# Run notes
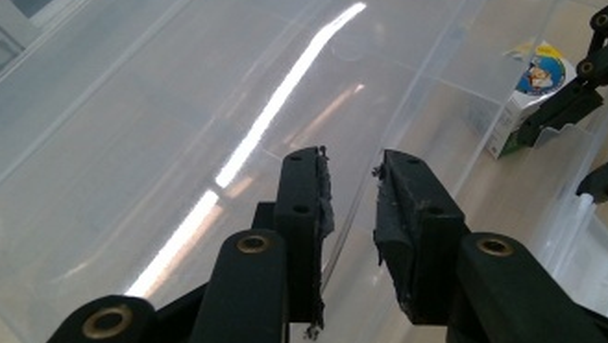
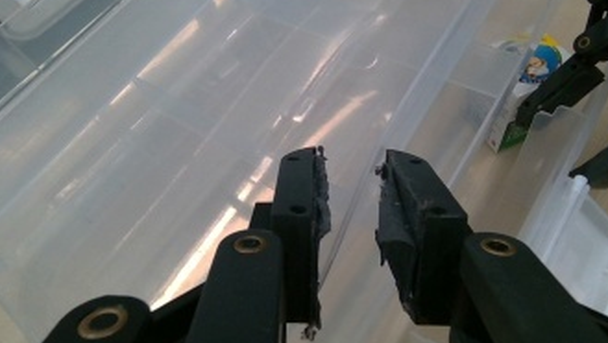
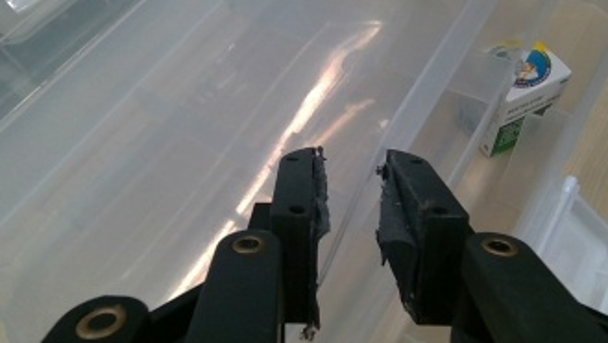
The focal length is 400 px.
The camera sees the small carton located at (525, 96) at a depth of 0.233 m.
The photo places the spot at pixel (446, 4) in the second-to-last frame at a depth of 0.343 m.
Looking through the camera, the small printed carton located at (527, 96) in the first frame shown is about 0.234 m away.
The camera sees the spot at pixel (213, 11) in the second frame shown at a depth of 0.381 m.
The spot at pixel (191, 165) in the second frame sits 0.314 m from the camera.
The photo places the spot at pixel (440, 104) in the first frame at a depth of 0.317 m.
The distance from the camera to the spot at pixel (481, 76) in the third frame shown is 0.300 m.
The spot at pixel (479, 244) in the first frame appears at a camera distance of 0.074 m.
